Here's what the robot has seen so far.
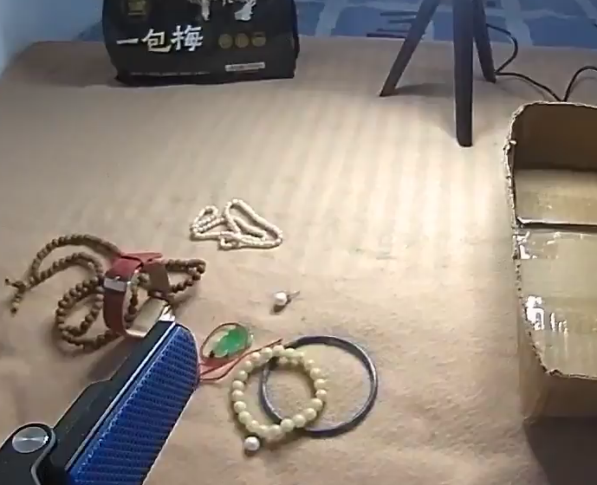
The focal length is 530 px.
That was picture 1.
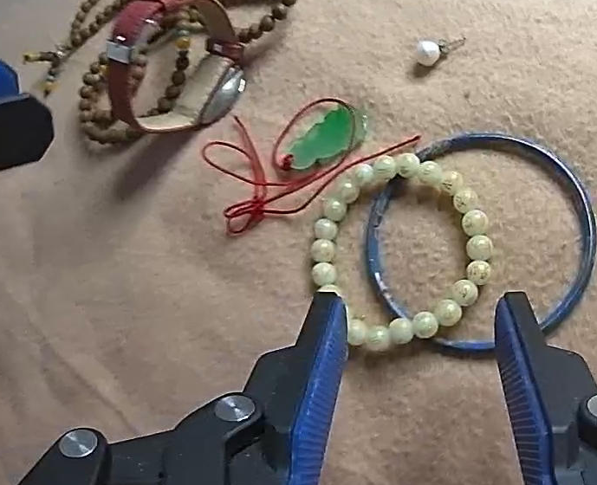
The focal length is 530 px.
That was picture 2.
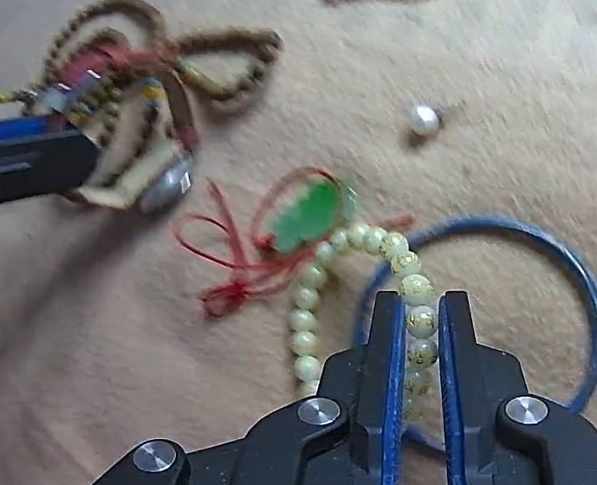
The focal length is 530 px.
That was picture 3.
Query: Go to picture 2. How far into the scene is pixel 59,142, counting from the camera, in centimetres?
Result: around 26.1 cm
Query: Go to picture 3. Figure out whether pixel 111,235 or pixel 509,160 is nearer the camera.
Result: pixel 509,160
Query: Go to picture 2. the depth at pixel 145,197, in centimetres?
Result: around 22.0 cm
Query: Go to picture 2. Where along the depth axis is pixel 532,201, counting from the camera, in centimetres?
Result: around 15.0 cm
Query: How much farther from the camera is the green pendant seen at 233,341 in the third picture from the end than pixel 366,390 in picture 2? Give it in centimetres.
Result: 18.8 cm
